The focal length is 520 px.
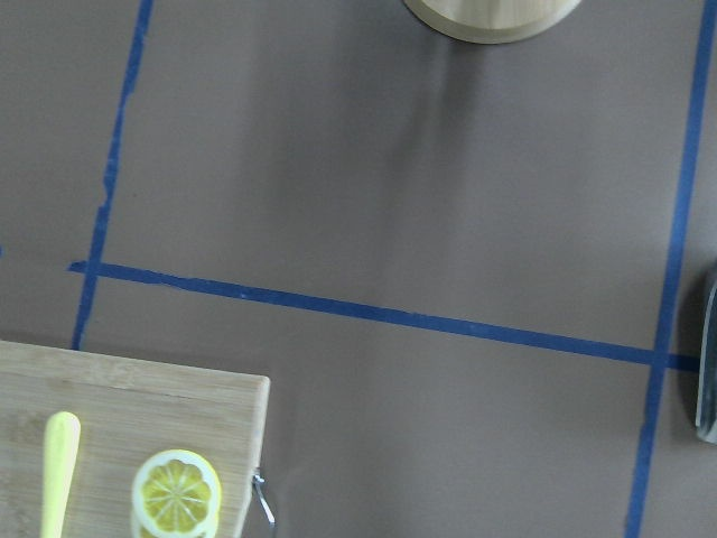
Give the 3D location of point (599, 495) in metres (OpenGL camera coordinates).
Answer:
(0.160, -0.153, -0.345)

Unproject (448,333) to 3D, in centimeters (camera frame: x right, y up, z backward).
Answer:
(6.1, -4.5, -35.5)

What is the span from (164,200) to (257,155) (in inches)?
2.91

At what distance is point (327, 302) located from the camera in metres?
0.36

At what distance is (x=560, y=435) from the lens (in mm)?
348

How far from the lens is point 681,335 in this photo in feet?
1.13

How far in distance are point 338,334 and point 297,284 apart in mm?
46

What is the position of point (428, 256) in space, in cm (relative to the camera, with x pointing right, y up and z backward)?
(4.7, 0.8, -35.8)

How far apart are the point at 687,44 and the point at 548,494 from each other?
12.69 inches

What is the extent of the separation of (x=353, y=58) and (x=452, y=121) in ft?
0.27

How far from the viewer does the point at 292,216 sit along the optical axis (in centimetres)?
36.5

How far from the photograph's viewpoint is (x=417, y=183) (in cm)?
36.1

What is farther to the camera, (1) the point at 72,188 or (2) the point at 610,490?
(1) the point at 72,188

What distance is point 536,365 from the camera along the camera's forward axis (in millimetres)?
351

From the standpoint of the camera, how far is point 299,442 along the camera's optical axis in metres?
0.36

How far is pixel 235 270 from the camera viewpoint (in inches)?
14.38

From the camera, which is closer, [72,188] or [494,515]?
[494,515]

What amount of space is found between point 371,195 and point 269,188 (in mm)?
72

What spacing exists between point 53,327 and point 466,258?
297mm

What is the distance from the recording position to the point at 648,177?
352mm
